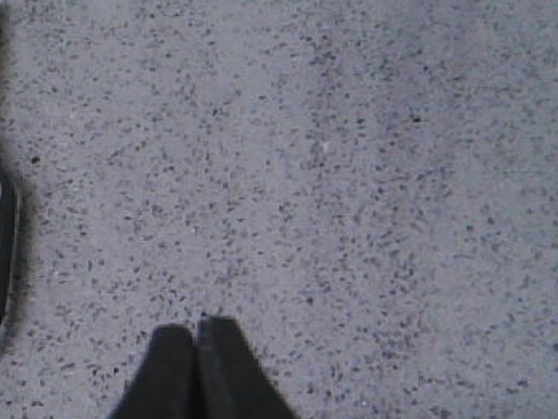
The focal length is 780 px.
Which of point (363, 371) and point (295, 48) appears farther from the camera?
point (295, 48)

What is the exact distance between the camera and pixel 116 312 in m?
0.26

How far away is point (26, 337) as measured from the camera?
25.6cm

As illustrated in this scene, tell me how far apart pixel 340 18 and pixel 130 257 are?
136 millimetres

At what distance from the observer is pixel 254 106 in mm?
304

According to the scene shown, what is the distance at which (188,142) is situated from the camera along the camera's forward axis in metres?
0.30

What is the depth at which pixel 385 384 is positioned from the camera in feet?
0.79

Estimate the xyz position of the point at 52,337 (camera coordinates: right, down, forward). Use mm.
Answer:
(-74, 42, 255)

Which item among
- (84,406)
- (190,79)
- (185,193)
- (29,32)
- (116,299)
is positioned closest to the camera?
(84,406)

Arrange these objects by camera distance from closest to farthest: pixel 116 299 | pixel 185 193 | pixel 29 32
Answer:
pixel 116 299 < pixel 185 193 < pixel 29 32

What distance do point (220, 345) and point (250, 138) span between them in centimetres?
19.5

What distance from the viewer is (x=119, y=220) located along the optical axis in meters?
0.28

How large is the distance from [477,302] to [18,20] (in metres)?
0.23

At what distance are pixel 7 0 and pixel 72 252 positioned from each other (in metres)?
0.15

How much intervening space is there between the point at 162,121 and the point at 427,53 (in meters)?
0.11

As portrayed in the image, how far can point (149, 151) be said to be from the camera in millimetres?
295

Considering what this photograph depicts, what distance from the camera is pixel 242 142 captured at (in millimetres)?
295

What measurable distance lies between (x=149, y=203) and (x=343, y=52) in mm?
101

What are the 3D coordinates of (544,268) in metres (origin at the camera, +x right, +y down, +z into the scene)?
(0.083, 0.018, 0.259)

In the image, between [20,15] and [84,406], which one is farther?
[20,15]

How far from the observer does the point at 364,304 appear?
256 mm

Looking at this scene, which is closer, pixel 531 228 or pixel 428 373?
pixel 428 373

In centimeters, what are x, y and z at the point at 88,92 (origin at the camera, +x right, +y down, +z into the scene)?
(-7.8, -4.8, 31.5)
